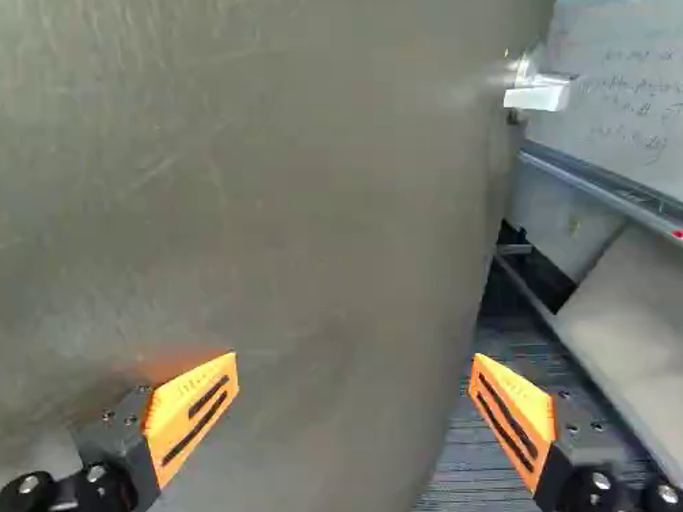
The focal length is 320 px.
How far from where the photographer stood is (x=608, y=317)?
1.18 meters

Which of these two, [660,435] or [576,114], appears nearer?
[660,435]

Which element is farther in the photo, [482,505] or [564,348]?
[564,348]

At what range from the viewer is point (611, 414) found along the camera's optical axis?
3.436ft

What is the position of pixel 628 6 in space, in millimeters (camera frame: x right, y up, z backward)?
(845, 736, -993)

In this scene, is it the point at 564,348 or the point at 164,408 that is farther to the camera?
the point at 564,348

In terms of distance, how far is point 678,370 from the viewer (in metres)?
0.90

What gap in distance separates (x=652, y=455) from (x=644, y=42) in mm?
1192

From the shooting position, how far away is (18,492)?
0.290ft

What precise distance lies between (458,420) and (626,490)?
111.6 centimetres

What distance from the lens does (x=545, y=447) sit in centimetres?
10.9

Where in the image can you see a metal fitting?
(541, 91)

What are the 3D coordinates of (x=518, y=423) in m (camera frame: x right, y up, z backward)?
(0.073, -0.069, -0.127)

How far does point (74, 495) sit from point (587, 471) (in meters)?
0.17

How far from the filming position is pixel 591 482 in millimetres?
94

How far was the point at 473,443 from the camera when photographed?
976mm

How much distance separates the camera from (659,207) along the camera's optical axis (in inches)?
34.47

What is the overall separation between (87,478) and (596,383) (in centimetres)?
145.7
